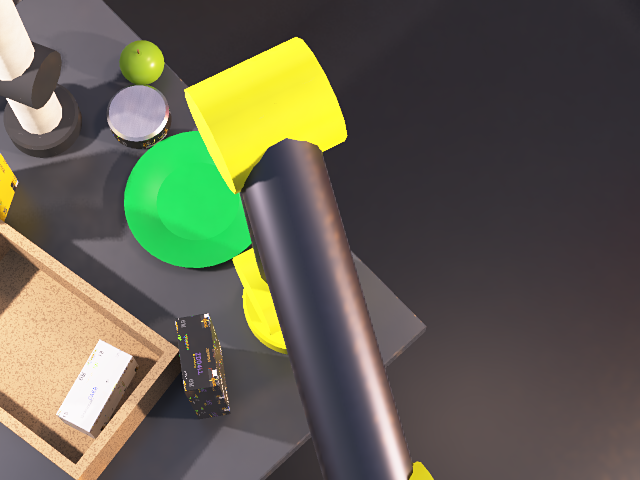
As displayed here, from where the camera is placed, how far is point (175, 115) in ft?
6.146

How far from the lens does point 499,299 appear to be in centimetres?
273.2

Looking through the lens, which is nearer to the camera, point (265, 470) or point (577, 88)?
point (265, 470)

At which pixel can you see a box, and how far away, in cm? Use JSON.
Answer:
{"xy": [202, 366], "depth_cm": 159.2}

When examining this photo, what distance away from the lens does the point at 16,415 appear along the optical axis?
1738mm

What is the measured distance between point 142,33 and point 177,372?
1.363m

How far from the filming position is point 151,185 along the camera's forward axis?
1831 millimetres

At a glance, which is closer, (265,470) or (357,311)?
(357,311)

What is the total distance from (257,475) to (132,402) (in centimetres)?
18.5

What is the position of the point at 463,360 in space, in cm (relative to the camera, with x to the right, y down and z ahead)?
(28.4, 23.9, 269.2)

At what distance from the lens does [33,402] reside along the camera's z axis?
1743 millimetres

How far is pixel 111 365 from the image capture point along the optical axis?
170.0 centimetres

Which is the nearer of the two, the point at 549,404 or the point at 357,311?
the point at 357,311

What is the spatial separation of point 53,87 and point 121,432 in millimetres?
446

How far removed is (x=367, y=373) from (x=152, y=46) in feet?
2.633

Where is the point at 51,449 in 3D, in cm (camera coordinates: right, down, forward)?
(-32.6, 25.4, 165.0)

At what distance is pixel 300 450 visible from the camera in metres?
2.641

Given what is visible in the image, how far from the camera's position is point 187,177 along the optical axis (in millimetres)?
1839
